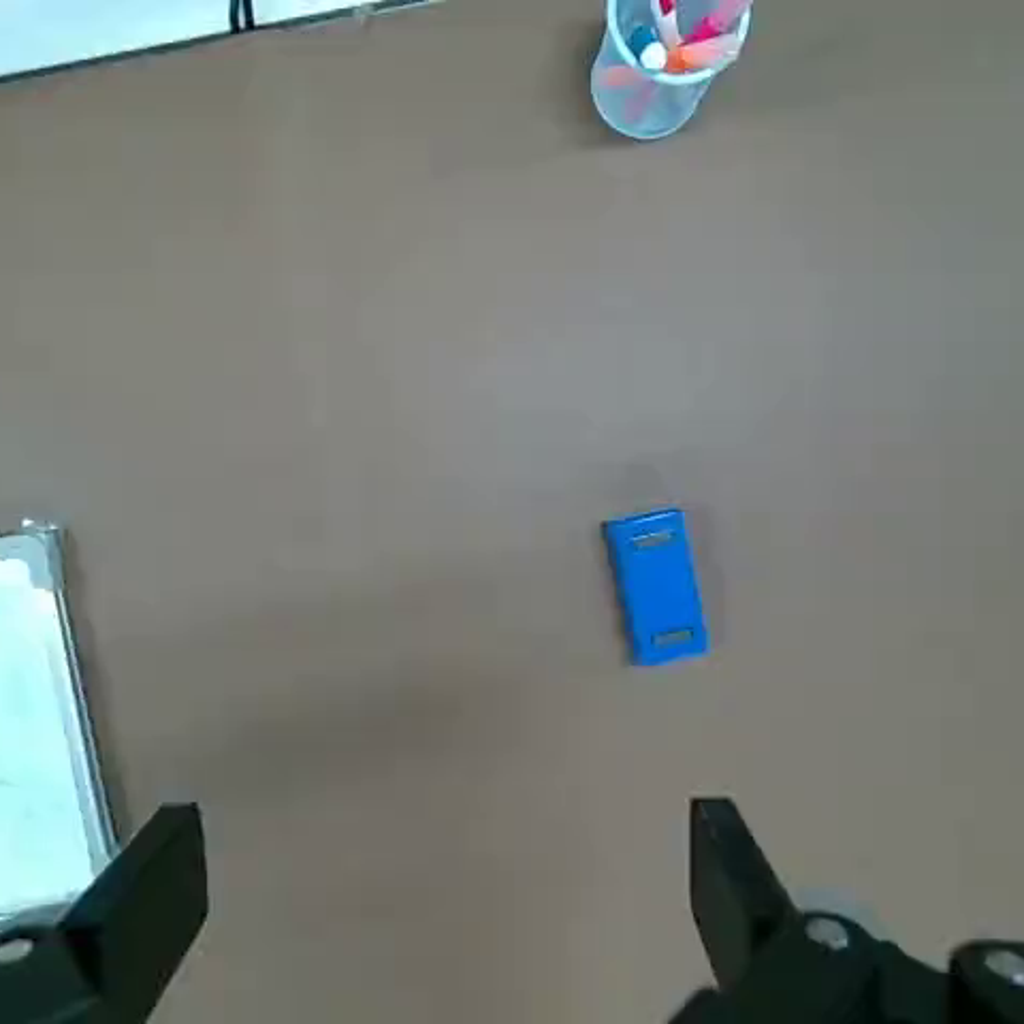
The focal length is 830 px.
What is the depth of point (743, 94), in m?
0.607
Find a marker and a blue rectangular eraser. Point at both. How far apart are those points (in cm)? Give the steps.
Marker: pixel (651, 54), depth ≈ 51.9 cm
Blue rectangular eraser: pixel (647, 545), depth ≈ 59.5 cm
Gap across the image ≈ 31.3 cm
Depth gap = 59.5 − 51.9 = 7.6 cm
Straight-line distance = √(gap across the image² + depth gap²) = √(31.3² + 7.6²) = 32.2 cm
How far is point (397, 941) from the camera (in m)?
0.643
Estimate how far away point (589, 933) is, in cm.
64.3
